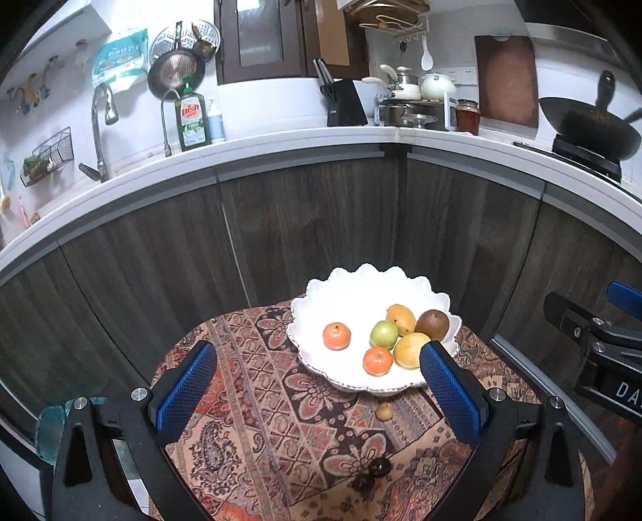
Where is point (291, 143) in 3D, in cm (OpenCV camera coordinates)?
(-5.2, -25.0, 43.2)

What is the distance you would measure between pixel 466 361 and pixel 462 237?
26.4cm

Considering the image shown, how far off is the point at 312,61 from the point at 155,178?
3.096 ft

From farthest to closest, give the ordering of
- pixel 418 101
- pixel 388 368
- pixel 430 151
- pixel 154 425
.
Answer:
pixel 418 101, pixel 430 151, pixel 388 368, pixel 154 425

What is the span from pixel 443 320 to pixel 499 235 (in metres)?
0.214

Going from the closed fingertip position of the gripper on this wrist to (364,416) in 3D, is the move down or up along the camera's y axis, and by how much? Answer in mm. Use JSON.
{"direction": "down", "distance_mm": 171}

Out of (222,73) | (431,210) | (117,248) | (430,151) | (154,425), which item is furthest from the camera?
(222,73)

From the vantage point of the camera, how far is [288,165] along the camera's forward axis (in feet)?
1.550

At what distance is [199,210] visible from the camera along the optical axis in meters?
0.438

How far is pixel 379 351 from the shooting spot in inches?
13.77

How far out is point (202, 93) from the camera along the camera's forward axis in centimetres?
69.1

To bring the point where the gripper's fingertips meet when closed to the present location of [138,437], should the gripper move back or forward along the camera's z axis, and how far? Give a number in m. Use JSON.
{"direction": "back", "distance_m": 0.087}

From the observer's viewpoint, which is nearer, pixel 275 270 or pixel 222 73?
pixel 275 270

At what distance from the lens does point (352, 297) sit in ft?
1.584

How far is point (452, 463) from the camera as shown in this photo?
0.215 metres

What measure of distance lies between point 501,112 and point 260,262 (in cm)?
101.7

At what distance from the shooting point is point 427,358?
96 millimetres

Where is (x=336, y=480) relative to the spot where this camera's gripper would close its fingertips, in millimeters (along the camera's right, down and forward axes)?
(23, 226, 96)

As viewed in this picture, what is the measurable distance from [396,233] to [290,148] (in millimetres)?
394

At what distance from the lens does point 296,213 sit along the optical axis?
537mm

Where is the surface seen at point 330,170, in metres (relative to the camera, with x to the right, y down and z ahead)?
(0.029, -0.227, 0.518)

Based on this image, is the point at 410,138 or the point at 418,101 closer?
the point at 410,138

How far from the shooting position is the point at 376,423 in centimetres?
29.3

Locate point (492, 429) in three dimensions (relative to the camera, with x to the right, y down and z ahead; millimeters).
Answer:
(51, 46, 48)

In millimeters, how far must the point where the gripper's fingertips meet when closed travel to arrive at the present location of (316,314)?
315

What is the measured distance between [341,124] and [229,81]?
509 mm
